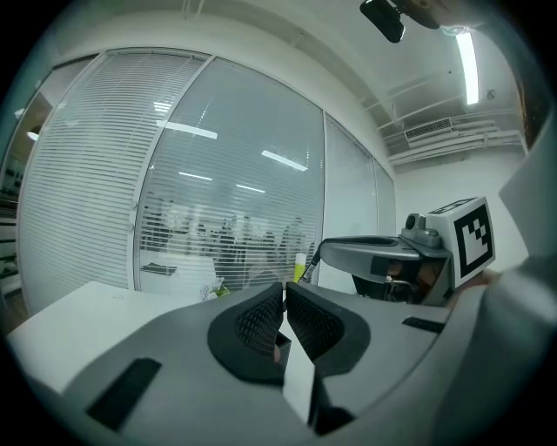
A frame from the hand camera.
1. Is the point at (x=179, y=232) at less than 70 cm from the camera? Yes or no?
yes
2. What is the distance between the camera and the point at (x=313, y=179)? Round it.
roughly 92 cm
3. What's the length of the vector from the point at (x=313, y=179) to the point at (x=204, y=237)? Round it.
roughly 80 cm
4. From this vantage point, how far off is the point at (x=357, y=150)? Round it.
roughly 136 cm
